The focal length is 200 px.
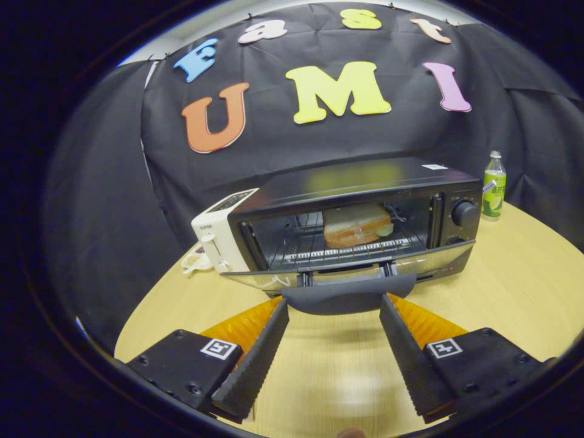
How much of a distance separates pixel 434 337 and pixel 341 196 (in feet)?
0.567

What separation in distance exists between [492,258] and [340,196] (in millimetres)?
334

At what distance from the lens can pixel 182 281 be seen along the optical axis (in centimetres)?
43.2

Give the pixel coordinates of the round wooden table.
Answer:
(537, 285)

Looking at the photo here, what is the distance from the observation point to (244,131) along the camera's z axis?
62.4 cm

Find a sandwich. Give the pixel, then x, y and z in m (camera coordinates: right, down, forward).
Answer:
[358, 225], at (0.106, 0.013, 0.303)

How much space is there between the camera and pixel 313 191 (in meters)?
0.242

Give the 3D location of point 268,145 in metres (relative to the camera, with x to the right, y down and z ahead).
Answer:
(-0.092, -0.288, 0.629)

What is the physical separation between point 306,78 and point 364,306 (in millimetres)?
786

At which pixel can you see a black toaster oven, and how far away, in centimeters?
[367,182], 22.9 centimeters

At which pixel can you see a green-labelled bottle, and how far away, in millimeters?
(497, 190), 247 millimeters

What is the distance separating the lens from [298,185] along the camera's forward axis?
300mm

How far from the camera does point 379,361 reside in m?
0.155

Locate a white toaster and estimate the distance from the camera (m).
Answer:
(218,233), 0.362 m

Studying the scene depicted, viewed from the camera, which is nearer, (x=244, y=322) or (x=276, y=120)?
(x=244, y=322)

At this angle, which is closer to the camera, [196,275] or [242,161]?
[196,275]

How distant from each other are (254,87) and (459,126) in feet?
2.647

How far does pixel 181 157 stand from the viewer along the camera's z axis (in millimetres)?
680

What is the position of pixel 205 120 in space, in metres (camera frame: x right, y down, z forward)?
(-0.374, -0.442, 0.628)

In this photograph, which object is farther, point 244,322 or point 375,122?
point 375,122

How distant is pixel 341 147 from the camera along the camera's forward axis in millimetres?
593

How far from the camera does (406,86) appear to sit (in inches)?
18.09
